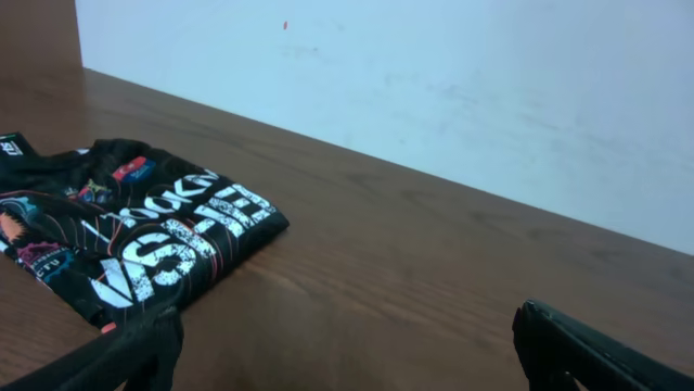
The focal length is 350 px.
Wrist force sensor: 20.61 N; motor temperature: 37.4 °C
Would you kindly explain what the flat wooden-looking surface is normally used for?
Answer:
A surface like this is normally used for resting things on.
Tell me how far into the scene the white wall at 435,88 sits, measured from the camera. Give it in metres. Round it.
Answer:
0.56
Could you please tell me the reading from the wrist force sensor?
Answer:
20.61 N
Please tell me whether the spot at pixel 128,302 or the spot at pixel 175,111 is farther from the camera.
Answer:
spot at pixel 175,111
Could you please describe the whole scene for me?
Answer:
A dark, crumpled piece of fabric with white lettering and colourful graphics lies on a brown wood-grain surface. Behind it is a pale wall with a few faint marks, and two dark gripper fingers show at the bottom of the view.
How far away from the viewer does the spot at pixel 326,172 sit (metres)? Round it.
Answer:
0.53
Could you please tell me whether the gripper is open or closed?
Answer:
It is open.
